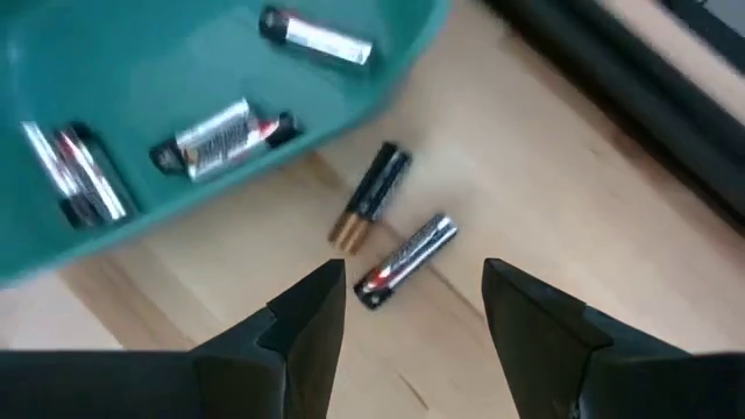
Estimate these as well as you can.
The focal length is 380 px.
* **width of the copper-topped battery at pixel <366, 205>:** 1.4 centimeters
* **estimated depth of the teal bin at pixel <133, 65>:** 17.1 centimeters
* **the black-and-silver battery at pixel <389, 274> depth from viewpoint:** 15.0 centimeters
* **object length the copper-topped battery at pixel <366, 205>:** 4.8 centimeters
